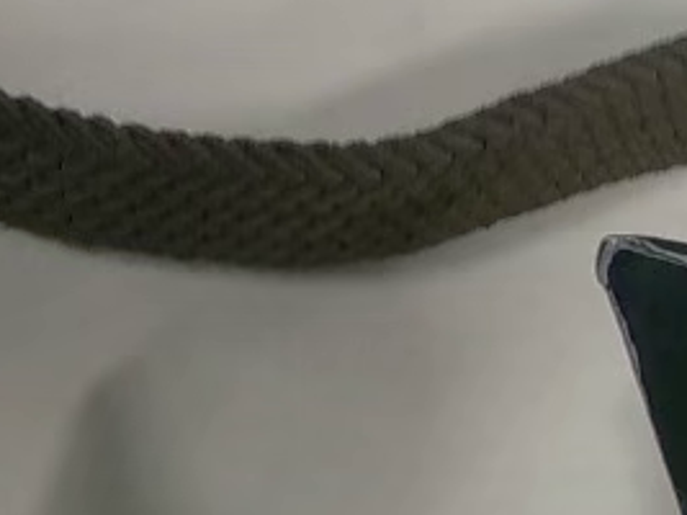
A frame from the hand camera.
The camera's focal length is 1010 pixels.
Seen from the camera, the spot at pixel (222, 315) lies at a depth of 13.0 cm.
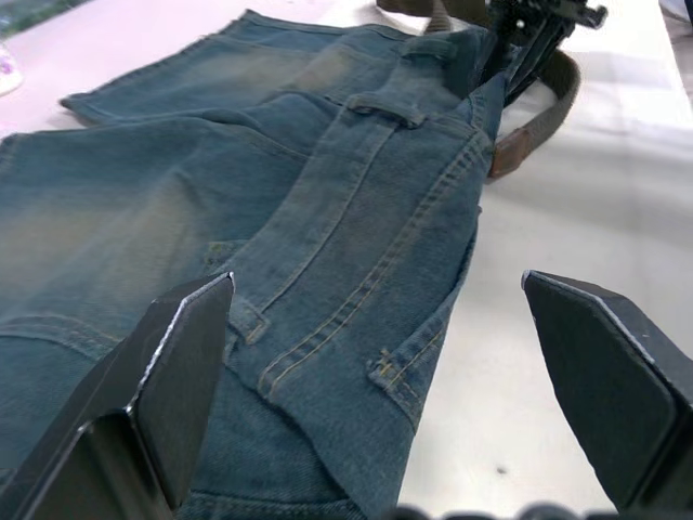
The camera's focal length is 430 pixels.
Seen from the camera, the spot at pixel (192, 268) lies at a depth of 24.9 cm.
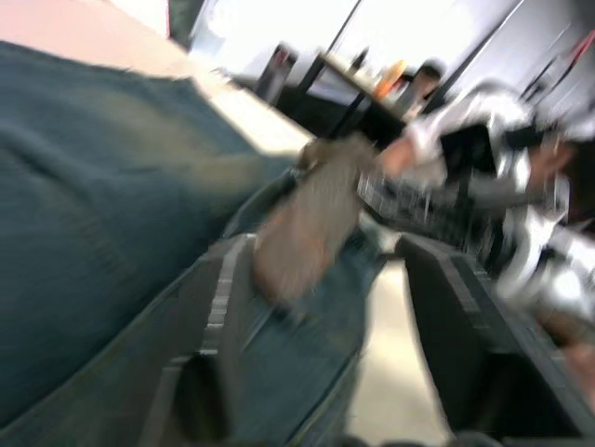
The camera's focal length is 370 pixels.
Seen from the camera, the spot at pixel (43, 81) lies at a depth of 28.5 cm.
